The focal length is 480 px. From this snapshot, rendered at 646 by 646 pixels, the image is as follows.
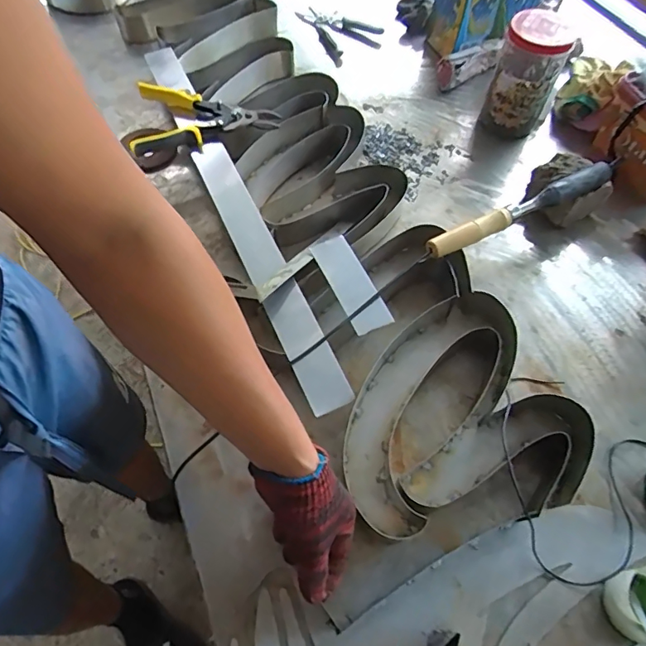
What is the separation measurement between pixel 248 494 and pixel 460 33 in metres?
0.866

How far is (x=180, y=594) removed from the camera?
1140 millimetres

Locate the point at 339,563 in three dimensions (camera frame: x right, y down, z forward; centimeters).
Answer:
(1.7, 23.5, 46.7)

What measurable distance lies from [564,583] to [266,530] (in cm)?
31.8

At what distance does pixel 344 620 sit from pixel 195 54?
3.178 ft

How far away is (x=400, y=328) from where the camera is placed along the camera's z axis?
651mm

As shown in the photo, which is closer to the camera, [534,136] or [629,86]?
[629,86]

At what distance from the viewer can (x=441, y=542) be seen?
512 millimetres

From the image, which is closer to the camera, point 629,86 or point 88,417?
point 88,417

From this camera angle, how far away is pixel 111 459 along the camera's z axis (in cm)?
70.1

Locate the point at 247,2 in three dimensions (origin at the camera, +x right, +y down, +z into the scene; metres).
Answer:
(-0.155, -0.657, 0.980)

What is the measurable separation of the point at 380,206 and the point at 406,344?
240 mm

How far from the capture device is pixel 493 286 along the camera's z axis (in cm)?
70.6

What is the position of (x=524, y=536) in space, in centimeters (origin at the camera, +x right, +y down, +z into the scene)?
(21.9, 23.1, 51.8)

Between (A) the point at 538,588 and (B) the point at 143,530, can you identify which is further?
(B) the point at 143,530

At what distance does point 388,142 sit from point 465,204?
18.8cm

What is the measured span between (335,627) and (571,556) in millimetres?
260

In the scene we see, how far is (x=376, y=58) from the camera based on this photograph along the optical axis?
3.271 ft

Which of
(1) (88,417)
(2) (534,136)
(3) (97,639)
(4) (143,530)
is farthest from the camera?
(4) (143,530)

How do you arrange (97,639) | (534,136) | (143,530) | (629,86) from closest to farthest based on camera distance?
(629,86), (534,136), (97,639), (143,530)

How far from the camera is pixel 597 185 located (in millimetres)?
698

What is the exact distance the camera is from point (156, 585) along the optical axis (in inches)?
45.23

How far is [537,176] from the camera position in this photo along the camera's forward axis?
74.9 centimetres
